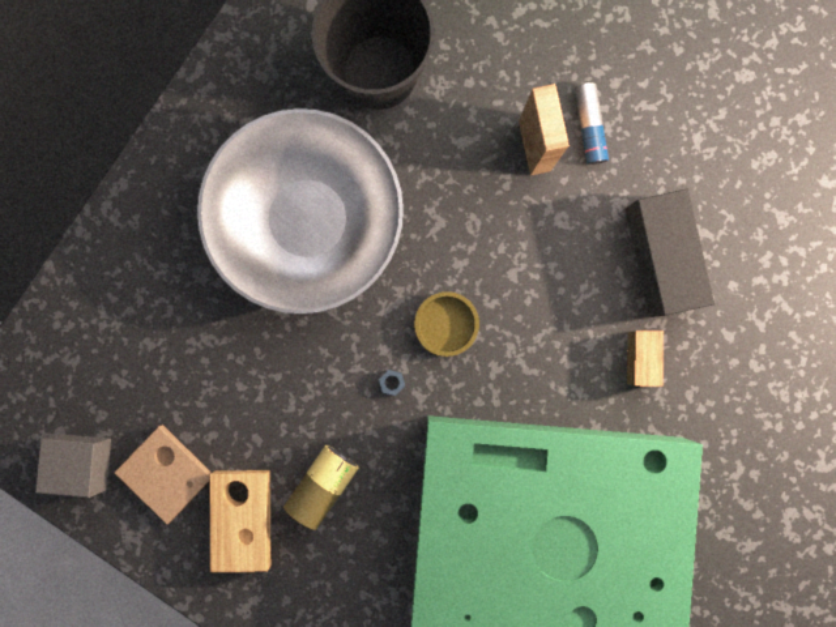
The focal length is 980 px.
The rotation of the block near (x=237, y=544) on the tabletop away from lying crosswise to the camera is 89 deg.
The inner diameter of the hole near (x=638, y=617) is 0.9 cm.
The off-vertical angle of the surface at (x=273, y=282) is 46 deg.
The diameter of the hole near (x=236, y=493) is 2.1 cm.
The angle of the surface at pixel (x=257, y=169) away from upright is 51 deg.
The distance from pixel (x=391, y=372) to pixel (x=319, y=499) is 11.8 cm.
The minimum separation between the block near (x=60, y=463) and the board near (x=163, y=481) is 0.9 cm.
